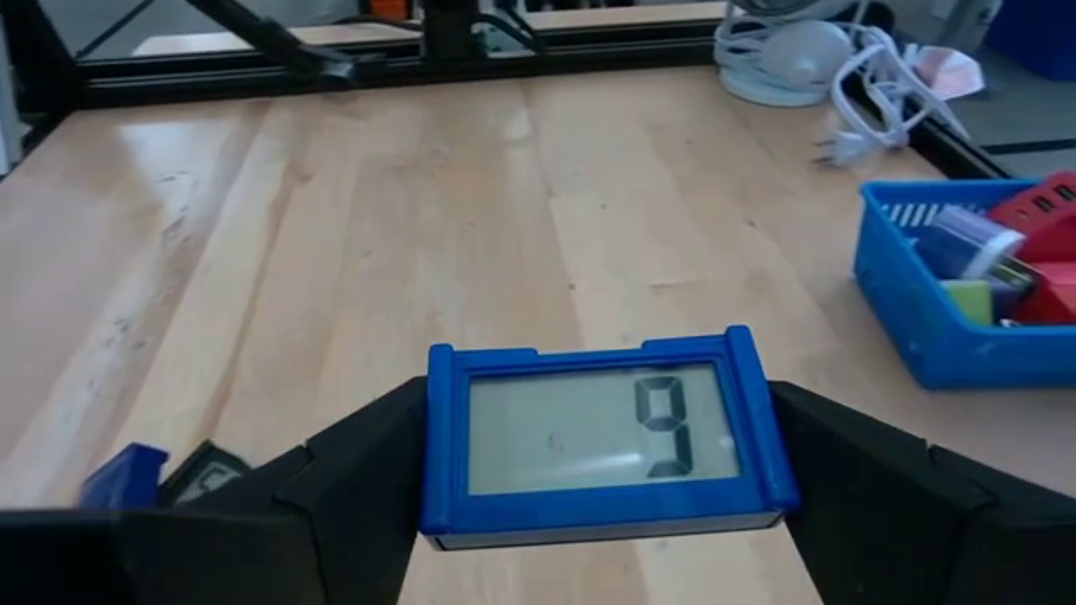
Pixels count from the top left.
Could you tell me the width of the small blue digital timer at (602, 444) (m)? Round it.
0.03 metres
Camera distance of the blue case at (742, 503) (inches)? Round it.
3 inches
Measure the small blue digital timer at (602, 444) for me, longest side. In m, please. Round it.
0.06 metres
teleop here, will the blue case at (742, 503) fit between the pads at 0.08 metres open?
yes
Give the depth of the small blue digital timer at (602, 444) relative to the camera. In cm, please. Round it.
9 centimetres
